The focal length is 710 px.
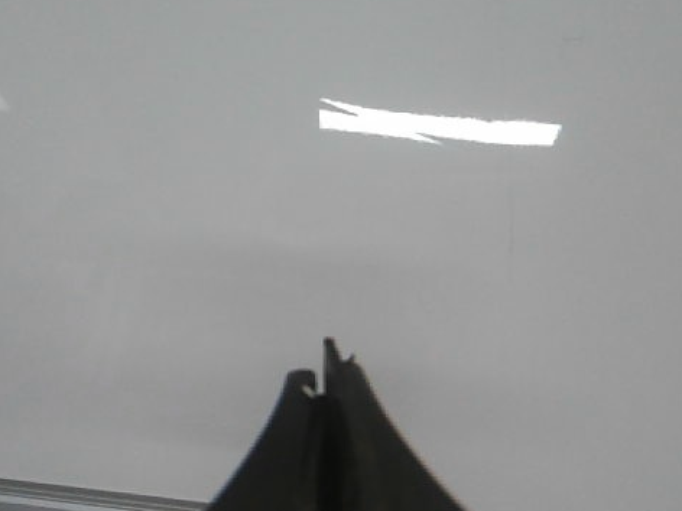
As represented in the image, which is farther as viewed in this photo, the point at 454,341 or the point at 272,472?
the point at 454,341

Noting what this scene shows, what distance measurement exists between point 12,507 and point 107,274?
13.5 cm

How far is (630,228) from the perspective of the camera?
1.142 ft

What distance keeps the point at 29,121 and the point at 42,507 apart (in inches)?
7.92

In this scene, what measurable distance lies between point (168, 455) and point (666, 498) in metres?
0.249

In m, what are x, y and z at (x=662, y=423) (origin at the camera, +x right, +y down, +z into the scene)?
(0.156, 0.081, 0.358)

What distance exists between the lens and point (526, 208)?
348 millimetres

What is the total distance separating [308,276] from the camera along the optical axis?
1.161ft

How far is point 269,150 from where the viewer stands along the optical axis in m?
0.349

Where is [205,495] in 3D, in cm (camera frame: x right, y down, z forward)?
(-7.0, 12.3, 37.0)

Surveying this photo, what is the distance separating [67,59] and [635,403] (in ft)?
1.070

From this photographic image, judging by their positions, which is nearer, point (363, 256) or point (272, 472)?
point (272, 472)

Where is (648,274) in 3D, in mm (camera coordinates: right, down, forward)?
(147, 9, 350)

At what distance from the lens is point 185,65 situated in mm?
346

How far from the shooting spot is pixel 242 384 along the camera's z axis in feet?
1.190

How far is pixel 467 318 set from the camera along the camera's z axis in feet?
1.164

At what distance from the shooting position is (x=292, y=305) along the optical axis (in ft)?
1.168

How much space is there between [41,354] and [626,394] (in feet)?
0.961

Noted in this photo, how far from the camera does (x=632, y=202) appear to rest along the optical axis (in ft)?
1.139

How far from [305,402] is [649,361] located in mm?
299
